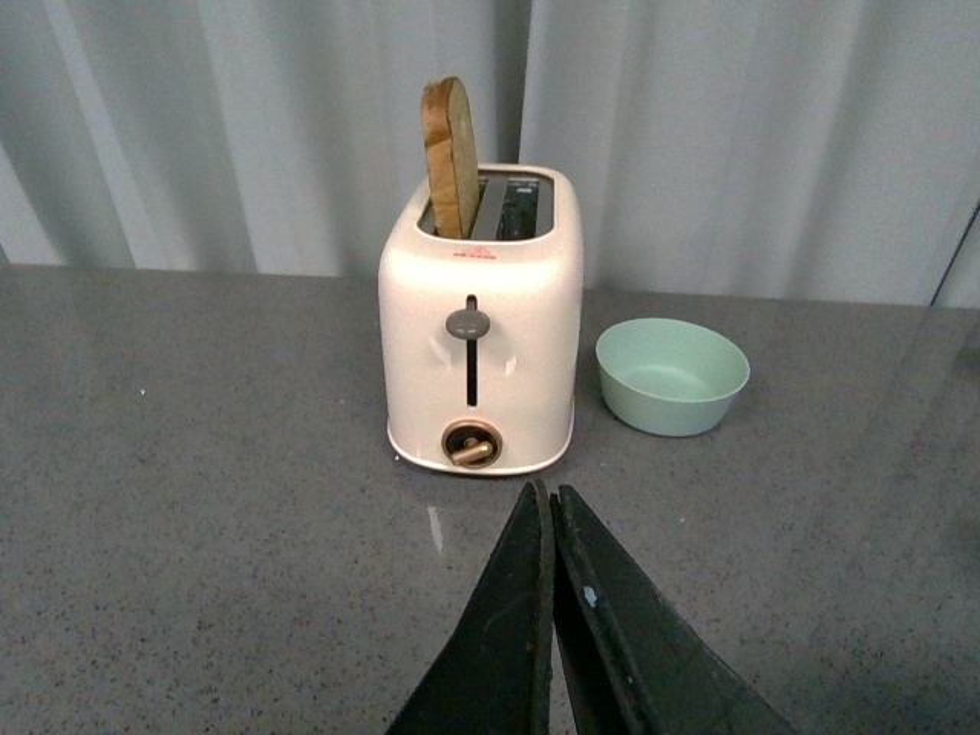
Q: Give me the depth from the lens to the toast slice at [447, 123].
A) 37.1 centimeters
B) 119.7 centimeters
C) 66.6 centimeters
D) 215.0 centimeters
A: A
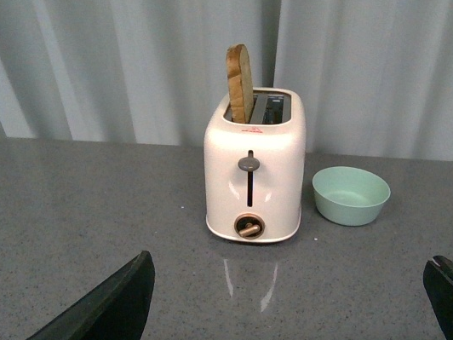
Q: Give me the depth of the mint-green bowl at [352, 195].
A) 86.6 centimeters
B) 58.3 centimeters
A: B
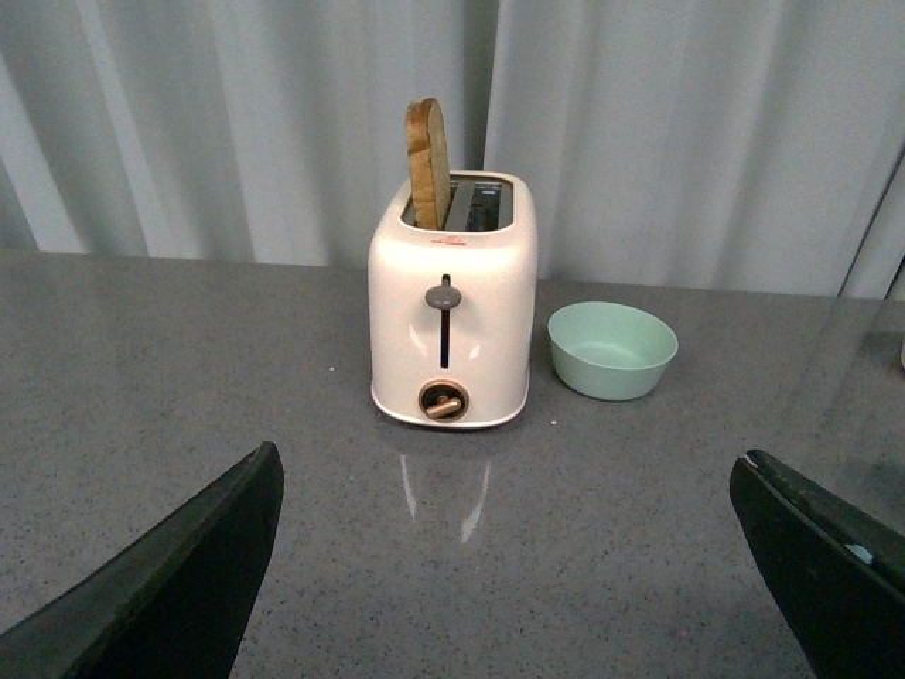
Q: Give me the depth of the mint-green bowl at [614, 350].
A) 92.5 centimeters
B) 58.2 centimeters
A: B
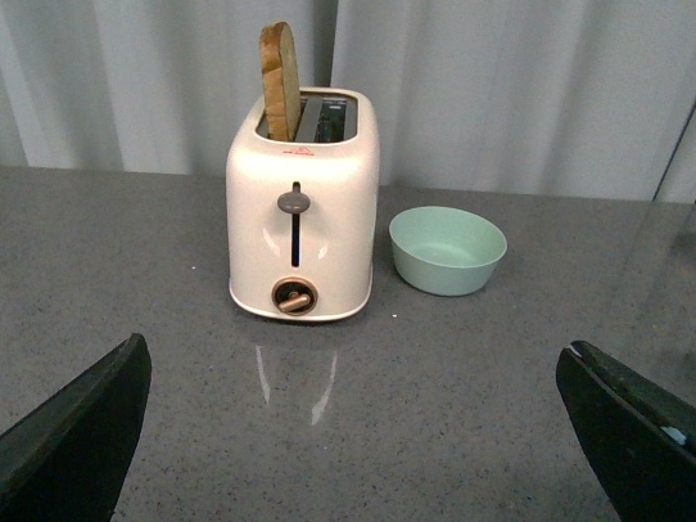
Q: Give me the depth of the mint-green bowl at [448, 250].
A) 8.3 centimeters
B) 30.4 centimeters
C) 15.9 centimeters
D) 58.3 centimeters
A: D
